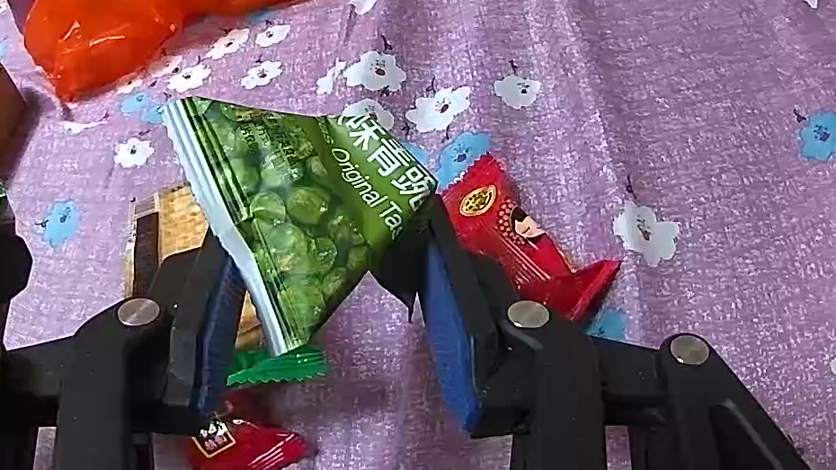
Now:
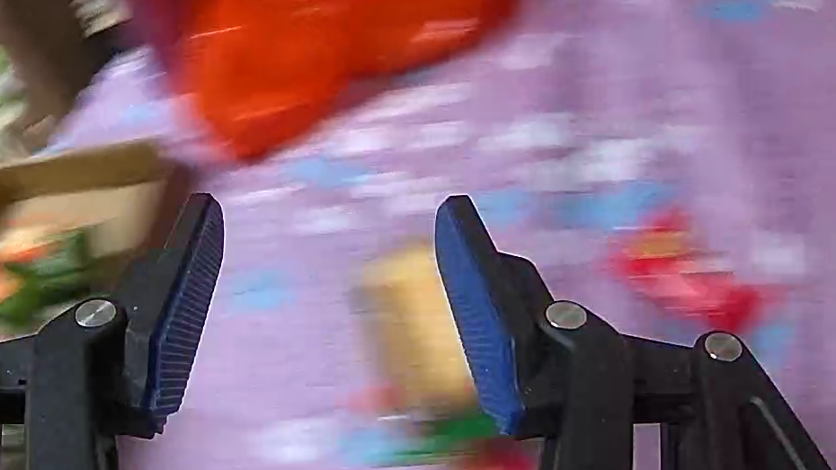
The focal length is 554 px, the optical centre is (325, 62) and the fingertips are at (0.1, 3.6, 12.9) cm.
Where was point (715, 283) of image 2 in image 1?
[541, 252]
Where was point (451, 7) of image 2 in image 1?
out of view
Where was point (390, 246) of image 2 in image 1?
[177, 182]
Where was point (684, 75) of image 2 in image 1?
[538, 28]
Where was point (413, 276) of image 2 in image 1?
[182, 209]
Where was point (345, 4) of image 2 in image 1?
out of view
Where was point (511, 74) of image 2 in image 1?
[353, 17]
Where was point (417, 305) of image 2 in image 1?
[171, 241]
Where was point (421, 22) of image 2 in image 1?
out of view
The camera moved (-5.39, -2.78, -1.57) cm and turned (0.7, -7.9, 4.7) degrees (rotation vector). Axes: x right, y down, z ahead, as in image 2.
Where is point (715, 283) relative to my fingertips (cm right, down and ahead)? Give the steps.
In image 1: (541, 252)
Lens distortion: too large to triangulate
Depth ≈ 15.6 cm
Right of the camera ≈ 14.5 cm
Down from the camera ≈ 8.2 cm
Offset = (right, down, depth) - fingertips = (14.5, 8.2, 15.6) - (0.1, 3.6, 12.9) = (14.4, 4.6, 2.7) cm
Would closing now pinch that exact spot? no
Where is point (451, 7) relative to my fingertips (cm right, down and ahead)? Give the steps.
In image 1: out of view, so can't triangulate
Depth ≈ 32.0 cm
Right of the camera ≈ 7.4 cm
Down from the camera ≈ -3.3 cm
Offset = (right, down, depth) - fingertips = (7.4, -3.3, 32.0) - (0.1, 3.6, 12.9) = (7.3, -6.9, 19.1) cm
Would closing now pinch that exact spot? no
